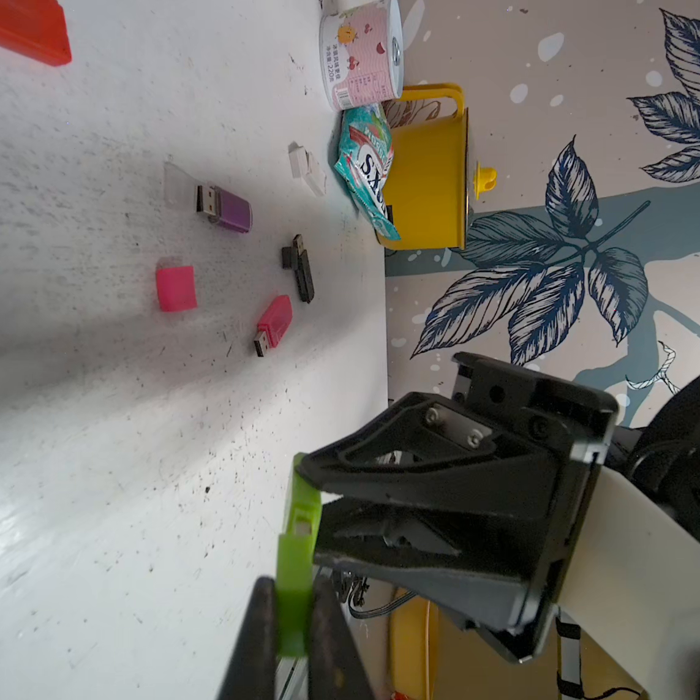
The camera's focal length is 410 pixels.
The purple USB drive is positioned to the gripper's left.
